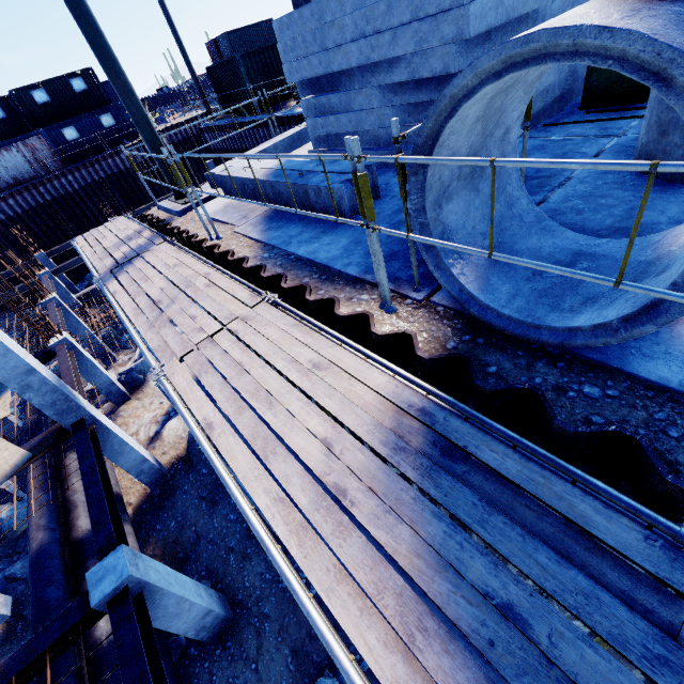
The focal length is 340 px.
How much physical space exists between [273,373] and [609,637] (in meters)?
2.58

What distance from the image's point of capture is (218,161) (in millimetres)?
22625

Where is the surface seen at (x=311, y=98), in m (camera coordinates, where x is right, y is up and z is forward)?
(-0.58, 4.64, 6.53)

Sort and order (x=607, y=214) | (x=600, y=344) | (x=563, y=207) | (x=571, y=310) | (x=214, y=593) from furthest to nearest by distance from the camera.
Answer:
(x=214, y=593) > (x=563, y=207) > (x=607, y=214) > (x=571, y=310) > (x=600, y=344)

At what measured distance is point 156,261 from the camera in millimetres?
6074

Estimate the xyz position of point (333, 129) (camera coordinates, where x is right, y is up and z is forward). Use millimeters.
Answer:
(-152, 4034, 6504)

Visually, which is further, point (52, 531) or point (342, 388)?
point (52, 531)

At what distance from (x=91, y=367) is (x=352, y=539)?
14.4m

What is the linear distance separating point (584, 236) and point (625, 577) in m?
2.54

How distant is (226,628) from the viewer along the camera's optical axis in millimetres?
7418

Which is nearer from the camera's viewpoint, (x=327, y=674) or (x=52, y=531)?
(x=327, y=674)

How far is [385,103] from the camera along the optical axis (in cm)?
551

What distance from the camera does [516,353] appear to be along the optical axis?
2439mm

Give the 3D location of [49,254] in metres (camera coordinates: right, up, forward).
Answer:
(-19.23, 5.73, 22.50)

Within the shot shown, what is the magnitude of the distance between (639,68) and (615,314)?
1.20m

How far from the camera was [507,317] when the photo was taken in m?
2.51

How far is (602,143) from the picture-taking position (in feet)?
14.7

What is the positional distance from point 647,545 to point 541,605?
1.86 feet

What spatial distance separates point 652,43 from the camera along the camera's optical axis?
121cm

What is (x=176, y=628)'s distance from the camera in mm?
6395

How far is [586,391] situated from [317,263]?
3001mm

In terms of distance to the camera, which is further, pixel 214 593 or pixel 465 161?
pixel 214 593

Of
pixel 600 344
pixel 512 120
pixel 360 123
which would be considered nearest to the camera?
pixel 600 344
